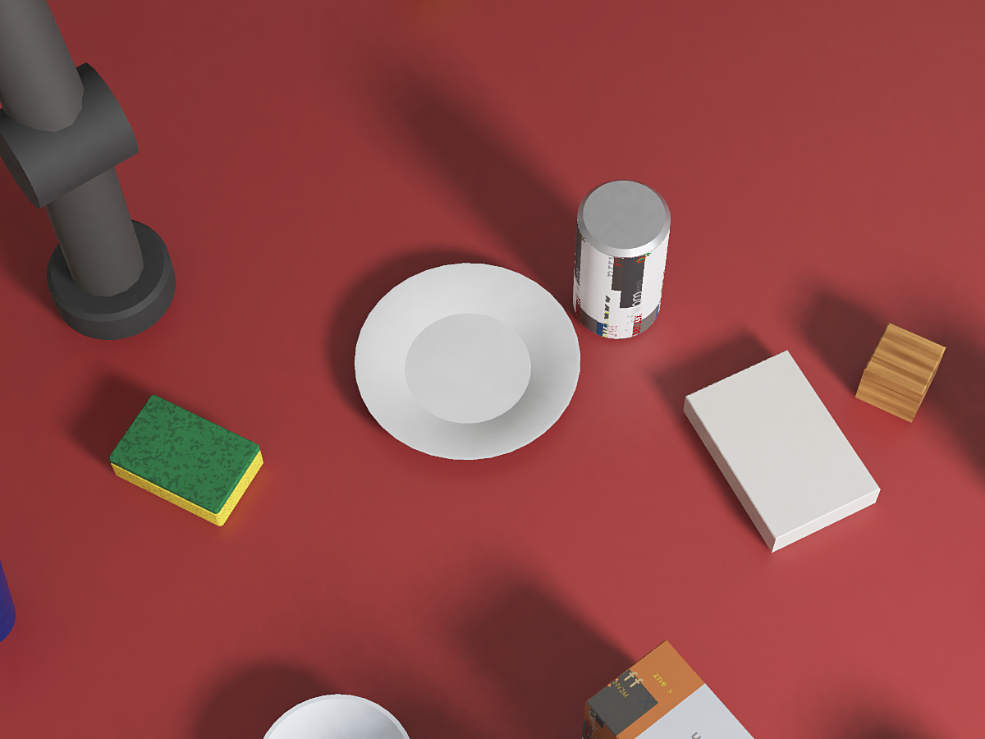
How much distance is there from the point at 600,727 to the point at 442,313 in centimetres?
36.5

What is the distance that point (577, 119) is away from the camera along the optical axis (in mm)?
1526

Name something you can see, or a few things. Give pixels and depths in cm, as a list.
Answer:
- cube [900,372]: 135.9 cm
- sponge [186,460]: 135.0 cm

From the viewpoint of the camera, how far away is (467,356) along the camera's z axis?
1416 millimetres

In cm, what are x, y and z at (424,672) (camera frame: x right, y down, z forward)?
(-4.6, 20.7, 130.0)

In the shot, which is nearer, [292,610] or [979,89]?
[292,610]

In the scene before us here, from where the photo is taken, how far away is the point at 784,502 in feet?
4.372

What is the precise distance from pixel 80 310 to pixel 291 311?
157 millimetres

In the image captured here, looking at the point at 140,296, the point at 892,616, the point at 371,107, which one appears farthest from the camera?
the point at 371,107

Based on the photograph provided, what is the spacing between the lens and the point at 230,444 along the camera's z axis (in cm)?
135.6

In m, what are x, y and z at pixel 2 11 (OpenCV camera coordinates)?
(-0.303, -0.222, 1.175)

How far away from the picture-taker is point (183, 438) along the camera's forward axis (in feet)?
4.458

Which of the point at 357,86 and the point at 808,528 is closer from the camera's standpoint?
the point at 808,528

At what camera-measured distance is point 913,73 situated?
5.068ft

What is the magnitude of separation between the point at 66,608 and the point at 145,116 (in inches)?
16.75

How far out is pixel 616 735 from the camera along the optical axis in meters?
1.196

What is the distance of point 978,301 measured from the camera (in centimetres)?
143.9

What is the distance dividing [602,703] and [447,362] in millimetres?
318
